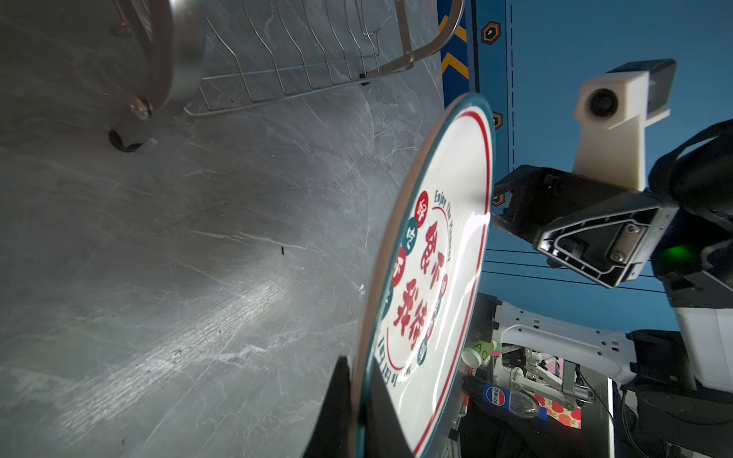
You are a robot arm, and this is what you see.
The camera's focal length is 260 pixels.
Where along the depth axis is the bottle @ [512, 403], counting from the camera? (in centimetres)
81 cm
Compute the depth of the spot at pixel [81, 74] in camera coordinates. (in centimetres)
16 cm
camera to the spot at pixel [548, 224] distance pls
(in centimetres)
18 cm
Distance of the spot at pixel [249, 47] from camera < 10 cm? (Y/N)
N
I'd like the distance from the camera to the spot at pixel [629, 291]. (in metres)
0.63 m
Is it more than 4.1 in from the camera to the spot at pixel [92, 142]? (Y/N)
Y
